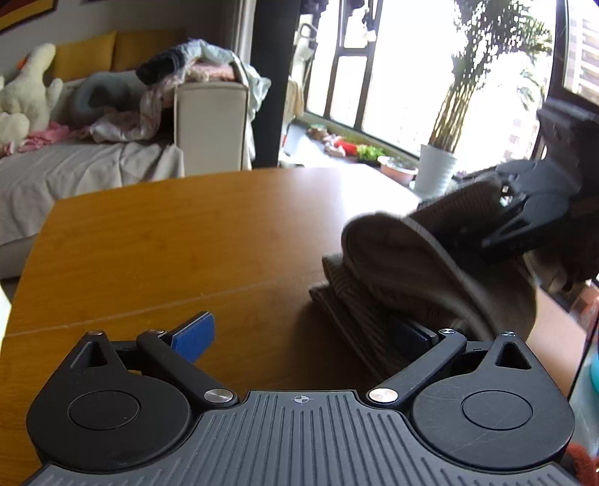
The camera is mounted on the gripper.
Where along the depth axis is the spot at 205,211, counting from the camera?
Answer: 327 mm
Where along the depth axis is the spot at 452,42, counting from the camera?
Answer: 1446 mm
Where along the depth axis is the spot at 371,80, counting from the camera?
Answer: 2669 mm
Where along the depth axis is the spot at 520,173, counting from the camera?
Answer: 208 mm
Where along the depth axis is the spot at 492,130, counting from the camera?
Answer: 1584 mm
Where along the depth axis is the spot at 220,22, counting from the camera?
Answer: 998 mm
